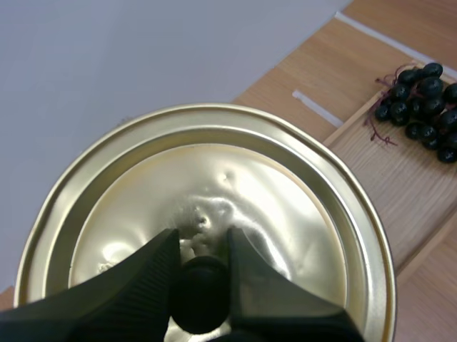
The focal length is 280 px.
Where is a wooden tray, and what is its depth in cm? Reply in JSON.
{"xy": [411, 188], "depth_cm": 29.0}
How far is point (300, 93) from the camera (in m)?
0.351
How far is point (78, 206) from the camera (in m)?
0.141
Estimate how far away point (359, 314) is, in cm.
12.9
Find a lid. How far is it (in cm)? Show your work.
Position in the image: (202, 170)
Opposite edges: (48, 196), (382, 231)
Apparent span = sqrt((382 - 48)**2 + (231 - 196)**2) = 336 px
Physical span ~ 16.5 cm
Depth = focal length * physical span / apparent span = 280 * 16.5 / 336 = 13.8 cm
